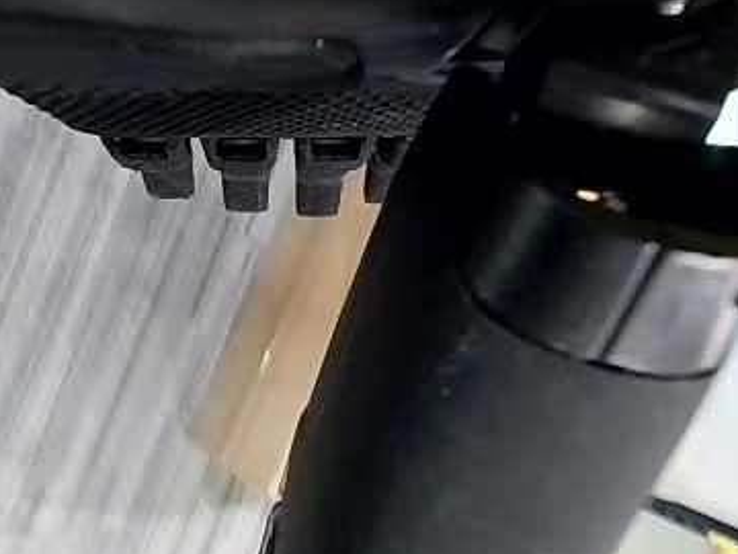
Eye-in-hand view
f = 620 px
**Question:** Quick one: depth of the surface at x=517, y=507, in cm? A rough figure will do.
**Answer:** 7 centimetres, roughly.

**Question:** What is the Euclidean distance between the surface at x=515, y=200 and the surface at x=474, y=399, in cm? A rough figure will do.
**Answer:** 2 centimetres or so.

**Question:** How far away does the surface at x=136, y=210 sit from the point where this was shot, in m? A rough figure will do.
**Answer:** About 0.75 metres from the camera.

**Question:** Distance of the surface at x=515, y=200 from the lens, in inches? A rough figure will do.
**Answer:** 2 inches or so.

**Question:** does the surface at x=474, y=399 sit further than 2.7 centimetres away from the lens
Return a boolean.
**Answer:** true

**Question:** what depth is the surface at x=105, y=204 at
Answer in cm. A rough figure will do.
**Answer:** I'd estimate 71 centimetres.

